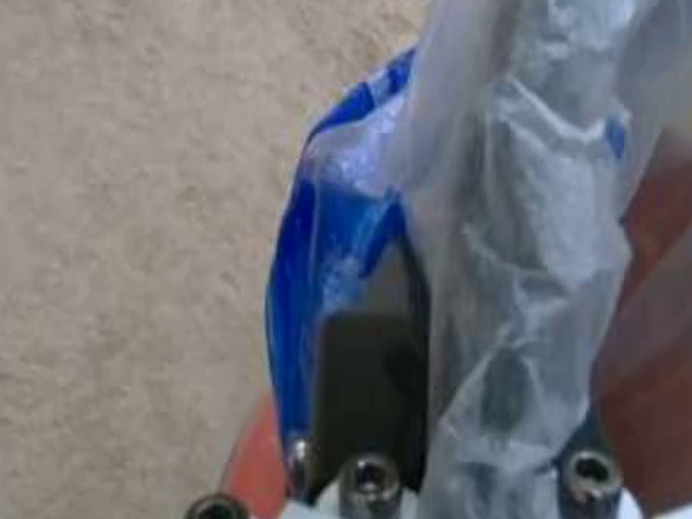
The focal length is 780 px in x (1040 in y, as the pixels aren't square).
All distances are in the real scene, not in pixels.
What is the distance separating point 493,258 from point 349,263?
50 mm

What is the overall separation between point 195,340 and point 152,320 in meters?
0.025

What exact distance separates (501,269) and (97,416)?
1.148ft

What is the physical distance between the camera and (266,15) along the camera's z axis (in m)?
0.521

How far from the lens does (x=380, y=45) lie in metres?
0.540

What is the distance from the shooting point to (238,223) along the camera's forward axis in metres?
0.466

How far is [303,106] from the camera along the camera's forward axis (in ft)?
1.655

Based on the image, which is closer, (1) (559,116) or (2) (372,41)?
(1) (559,116)

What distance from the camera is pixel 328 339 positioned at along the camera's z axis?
0.397 feet

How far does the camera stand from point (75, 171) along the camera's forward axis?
449 mm

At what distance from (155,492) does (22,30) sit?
22.4 centimetres

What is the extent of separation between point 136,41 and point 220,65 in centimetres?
5.2

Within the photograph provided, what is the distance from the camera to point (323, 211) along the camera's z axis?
155mm

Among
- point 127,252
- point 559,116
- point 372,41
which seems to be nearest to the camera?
point 559,116

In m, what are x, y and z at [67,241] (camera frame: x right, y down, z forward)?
(-0.153, -0.007, 0.435)

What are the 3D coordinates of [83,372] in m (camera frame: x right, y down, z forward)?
(-0.138, 0.045, 0.414)

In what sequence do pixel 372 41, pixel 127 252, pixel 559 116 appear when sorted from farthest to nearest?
pixel 372 41 → pixel 127 252 → pixel 559 116

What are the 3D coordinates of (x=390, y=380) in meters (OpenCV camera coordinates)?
(0.007, 0.014, 0.115)

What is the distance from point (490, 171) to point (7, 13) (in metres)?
0.442

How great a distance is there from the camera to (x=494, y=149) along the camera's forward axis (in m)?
0.100

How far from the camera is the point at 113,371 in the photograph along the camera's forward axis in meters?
0.418
